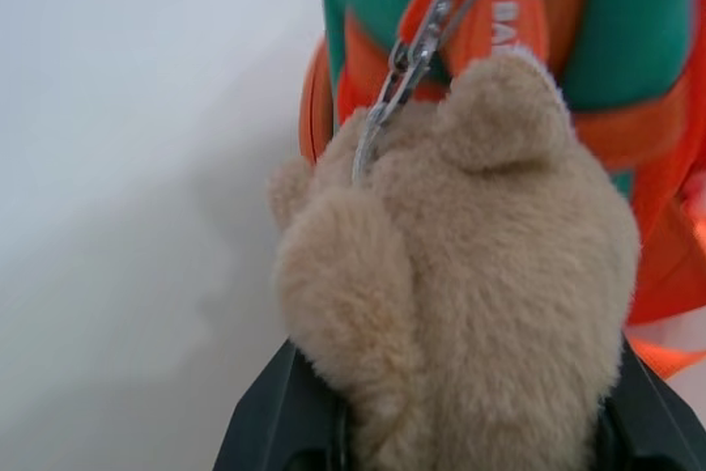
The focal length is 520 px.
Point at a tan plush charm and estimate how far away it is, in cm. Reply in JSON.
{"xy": [472, 325], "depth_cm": 6.3}
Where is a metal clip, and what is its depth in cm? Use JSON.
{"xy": [409, 63], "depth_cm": 8.2}
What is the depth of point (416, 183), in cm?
7.1
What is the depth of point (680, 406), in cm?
6.6
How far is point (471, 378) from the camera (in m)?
0.062
